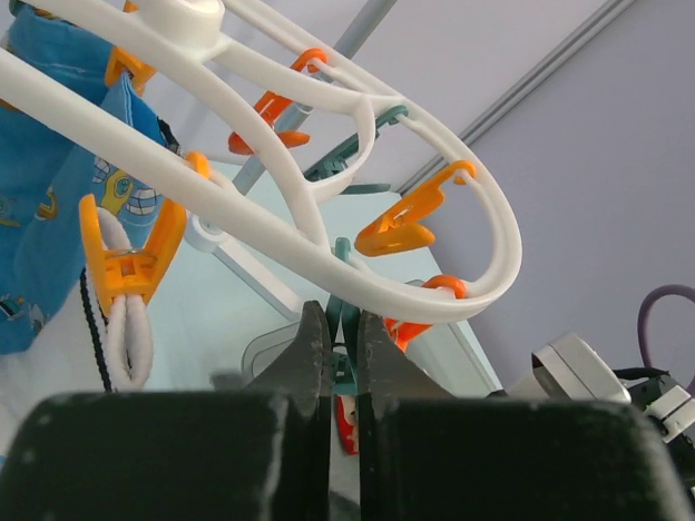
If you stretched a string from pixel (340, 223) straight to the teal clip located at (345, 327), how long would it be?
A. 744 millimeters
B. 515 millimeters
A
Based on this photo, what's the distance between pixel (522, 138) and pixel (442, 16)?
A. 781 millimeters
B. 379 millimeters
C. 1612 millimeters
B
Give me the range from the camera to the teal clip located at (345, 327).
A. 17 millimeters
B. 33 millimeters
C. 64 millimeters
D. 123 millimeters
D
Please report the distance between the lens and pixel (522, 138).
A. 936 millimeters
B. 433 millimeters
A
Distance from camera to pixel (668, 90): does it exceed 300 millimeters?
A. No
B. Yes
B
Say the depth of pixel (535, 313).
A. 1986 millimeters
B. 925 millimeters
B
